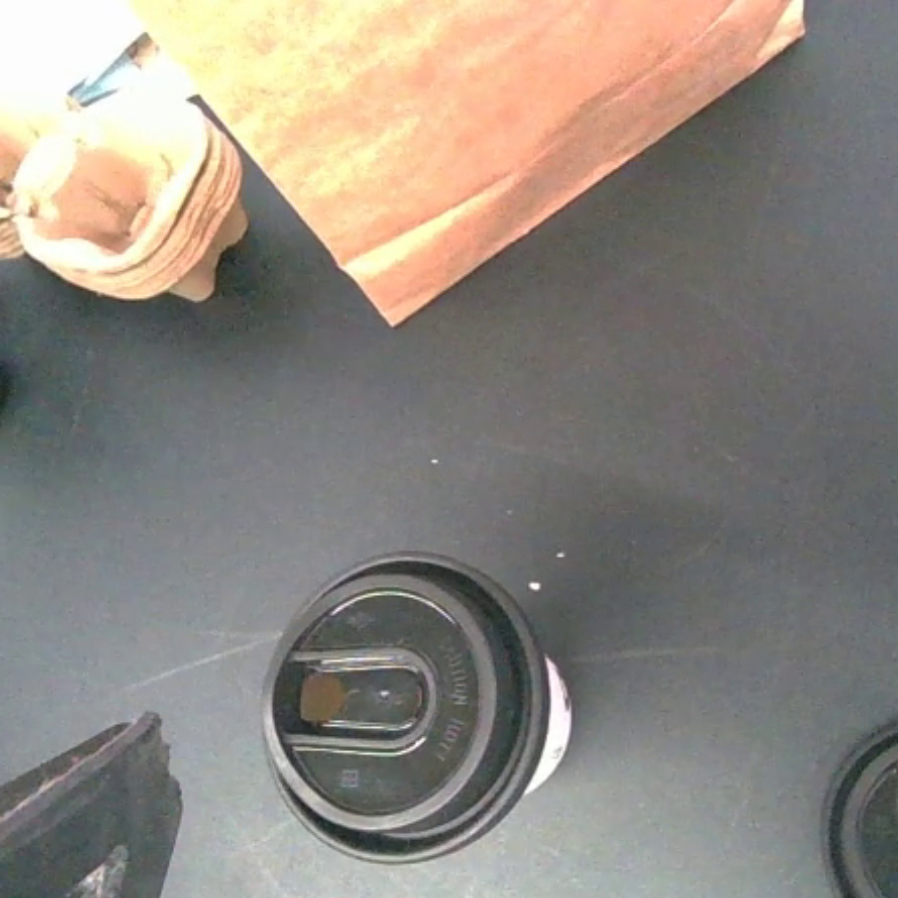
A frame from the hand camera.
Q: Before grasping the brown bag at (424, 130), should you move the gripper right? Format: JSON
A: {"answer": false}
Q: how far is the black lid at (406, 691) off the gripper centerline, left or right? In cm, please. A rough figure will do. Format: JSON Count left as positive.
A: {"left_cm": 4}
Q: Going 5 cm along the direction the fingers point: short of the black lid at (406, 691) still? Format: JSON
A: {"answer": true}
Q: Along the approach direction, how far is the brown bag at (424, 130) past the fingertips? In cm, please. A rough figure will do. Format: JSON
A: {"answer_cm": 27}
